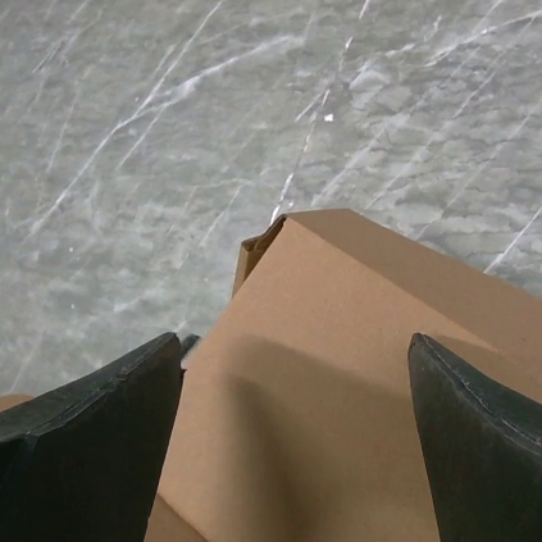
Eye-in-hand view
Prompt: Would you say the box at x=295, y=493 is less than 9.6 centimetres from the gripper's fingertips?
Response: Yes

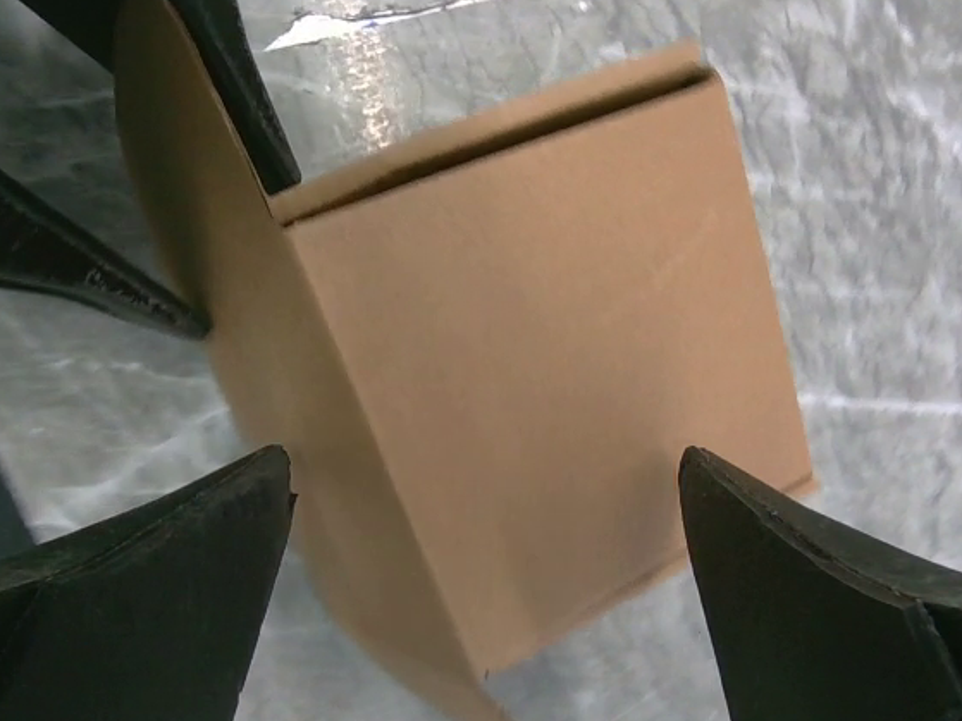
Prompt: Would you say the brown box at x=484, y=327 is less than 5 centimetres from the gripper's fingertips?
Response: Yes

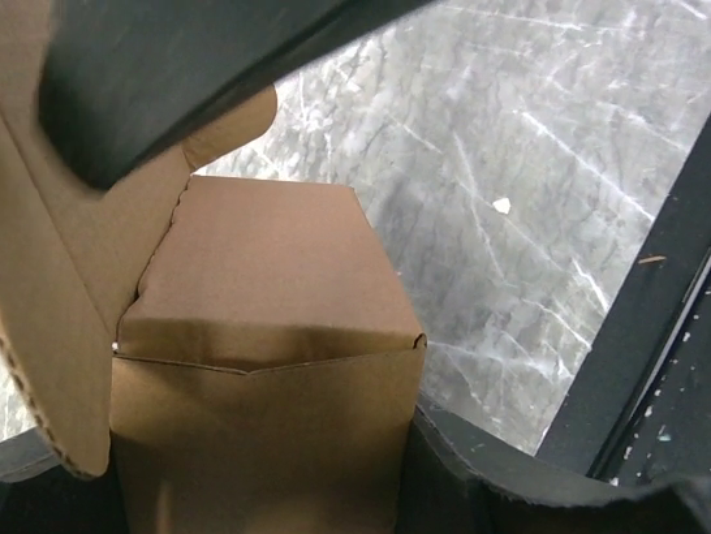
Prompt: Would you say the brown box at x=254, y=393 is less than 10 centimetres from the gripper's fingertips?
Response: Yes

